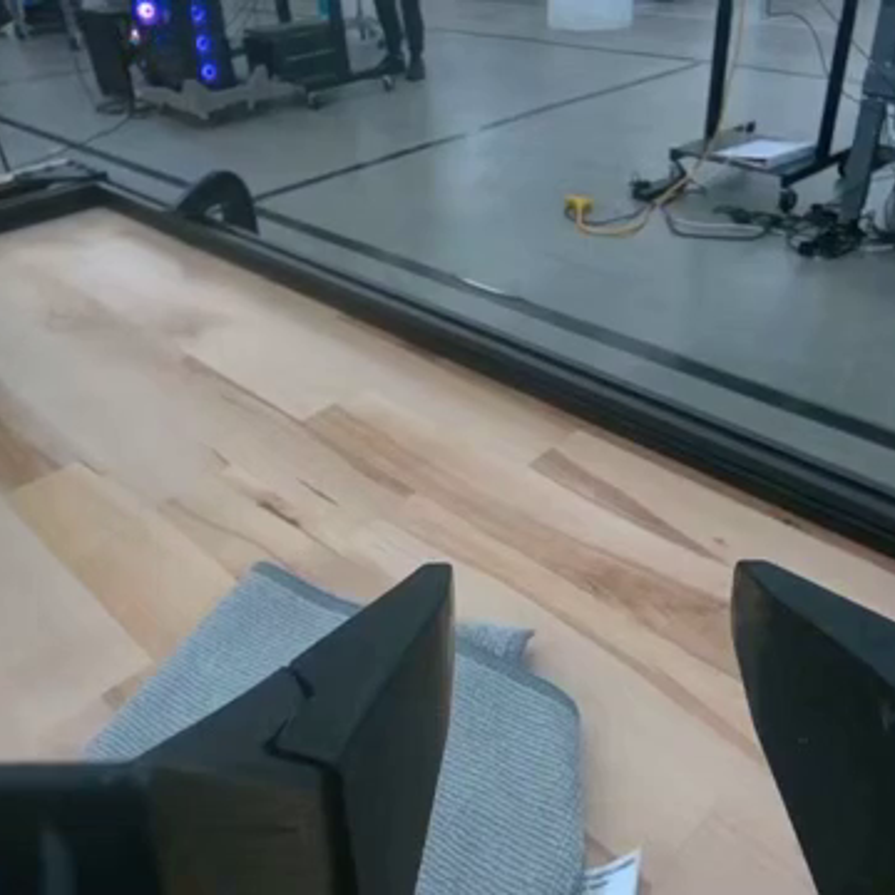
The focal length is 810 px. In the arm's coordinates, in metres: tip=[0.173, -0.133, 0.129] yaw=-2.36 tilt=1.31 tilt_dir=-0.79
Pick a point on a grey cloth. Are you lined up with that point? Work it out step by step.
Grey cloth: pixel (510, 766)
Going straight down, the gripper lands: below the image
Error right in the image ≈ -0.011 m
Error up in the image ≈ 0.063 m
Image right, in the arm's axes = (cos(yaw), sin(yaw)) = (cos(-2.36), sin(-2.36)) = (-0.710, -0.704)
Image up, in the arm's axes = (-sin(yaw), cos(yaw)) = (0.704, -0.710)
Move = error right · image right + error up · image up = -0.011 · (-0.710, -0.704) + 0.063 · (0.704, -0.710) = (0.052, -0.037) m
New position = tip + move = (0.173, -0.133) + (0.052, -0.037) = (0.225, -0.170) m
Length of the move = √(0.052² + (-0.037)²) = 0.064 m
Lined up (within 0.02 m)? 0.064 ≥ 0.02, so no
